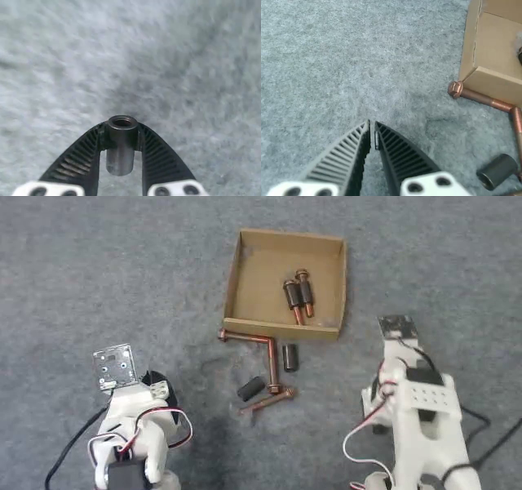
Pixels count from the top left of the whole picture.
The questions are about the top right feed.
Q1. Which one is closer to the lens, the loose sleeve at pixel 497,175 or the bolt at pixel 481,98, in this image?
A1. the loose sleeve

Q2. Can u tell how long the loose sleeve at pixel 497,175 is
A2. 3.6 centimetres

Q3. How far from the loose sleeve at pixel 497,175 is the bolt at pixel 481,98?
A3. 7.9 centimetres

